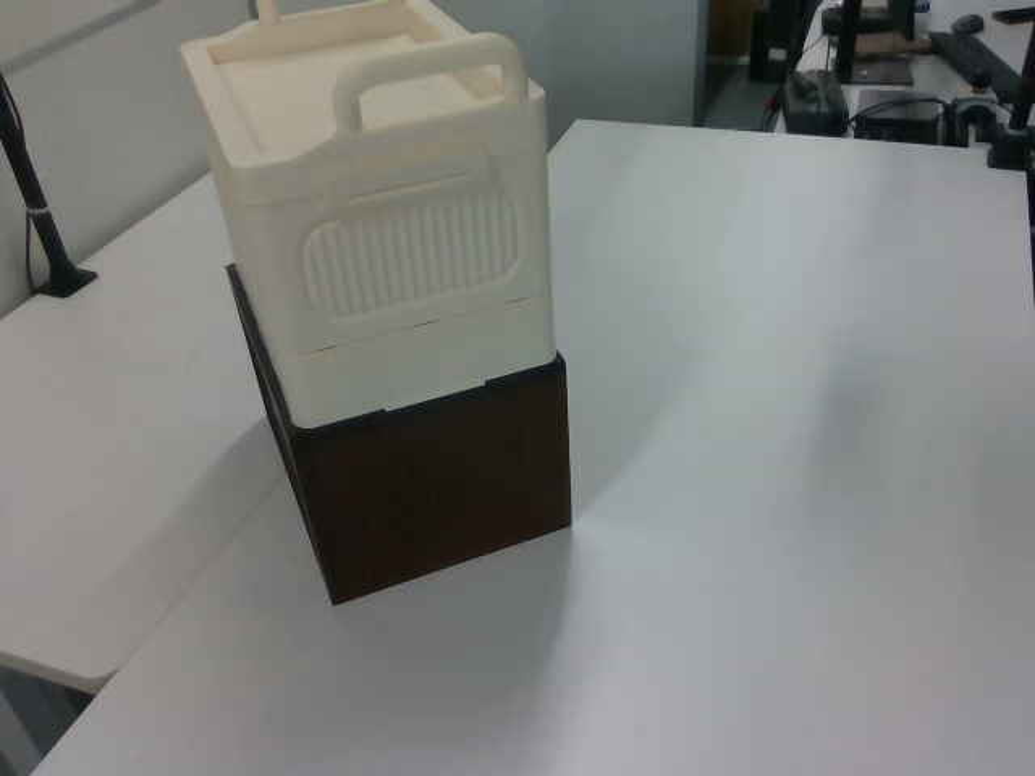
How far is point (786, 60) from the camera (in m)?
1.017
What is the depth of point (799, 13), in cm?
100.1
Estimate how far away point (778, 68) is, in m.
1.018
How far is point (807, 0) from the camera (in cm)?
100.0
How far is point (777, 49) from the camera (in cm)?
100.7
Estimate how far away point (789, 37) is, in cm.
98.1
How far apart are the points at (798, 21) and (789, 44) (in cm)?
3.1
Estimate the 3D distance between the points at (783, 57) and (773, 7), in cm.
5.5
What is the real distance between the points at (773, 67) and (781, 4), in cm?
6.6
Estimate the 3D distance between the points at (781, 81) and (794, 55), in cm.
9.3
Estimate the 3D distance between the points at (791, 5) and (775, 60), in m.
0.060
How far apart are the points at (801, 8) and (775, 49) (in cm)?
4.6
